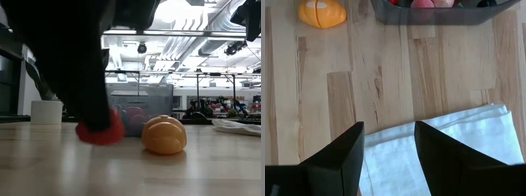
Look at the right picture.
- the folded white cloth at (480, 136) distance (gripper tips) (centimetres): 20.5
